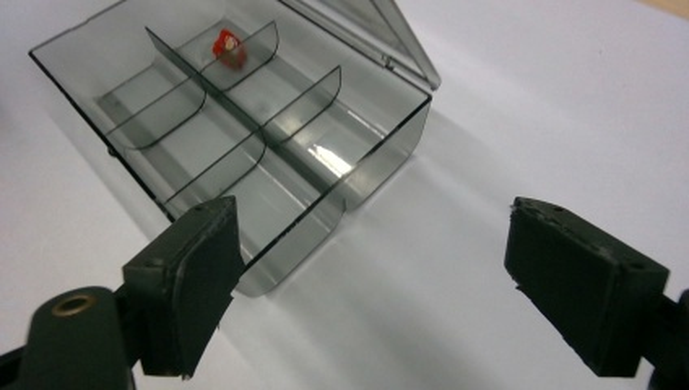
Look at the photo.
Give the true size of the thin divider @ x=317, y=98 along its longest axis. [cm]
My estimate is 5.6 centimetres.
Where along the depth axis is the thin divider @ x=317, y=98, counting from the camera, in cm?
About 20.7 centimetres from the camera.
